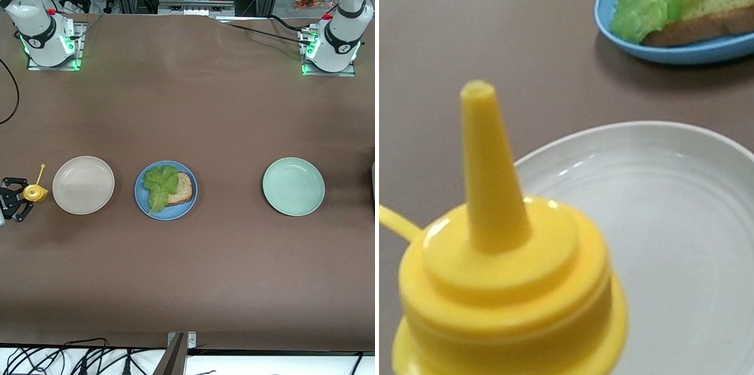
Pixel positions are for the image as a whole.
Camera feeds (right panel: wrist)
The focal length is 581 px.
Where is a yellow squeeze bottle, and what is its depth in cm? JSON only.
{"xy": [503, 332], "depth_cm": 9.2}
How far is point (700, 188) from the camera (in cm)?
31.3
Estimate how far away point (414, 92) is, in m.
0.53
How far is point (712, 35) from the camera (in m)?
0.41
